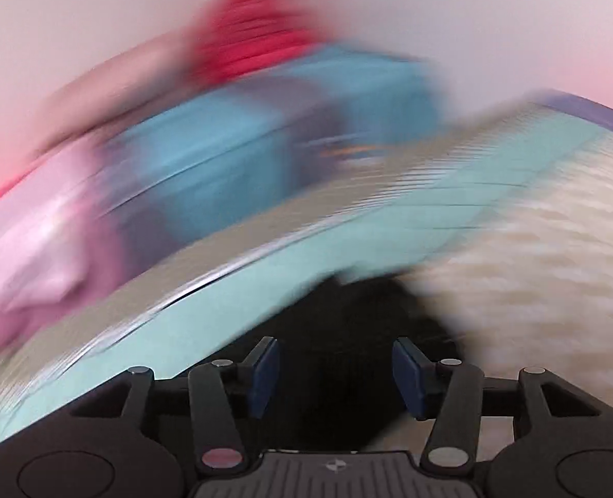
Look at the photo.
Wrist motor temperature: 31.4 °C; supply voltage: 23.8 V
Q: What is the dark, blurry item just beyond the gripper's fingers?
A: A piece of black fabric
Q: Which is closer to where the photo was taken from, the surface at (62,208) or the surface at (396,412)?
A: The surface at (396,412).
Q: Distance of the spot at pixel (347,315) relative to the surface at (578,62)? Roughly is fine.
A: 604 millimetres.
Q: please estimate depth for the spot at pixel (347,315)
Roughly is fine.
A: 248 millimetres.
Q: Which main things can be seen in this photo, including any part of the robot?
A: Gripper, black cloth, patterned cover, blue-and-gray item, pink and red fabrics
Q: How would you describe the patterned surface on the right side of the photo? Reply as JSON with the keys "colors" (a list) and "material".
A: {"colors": ["beige", "white"], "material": "fabric"}
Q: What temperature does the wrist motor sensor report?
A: 31.4 °C
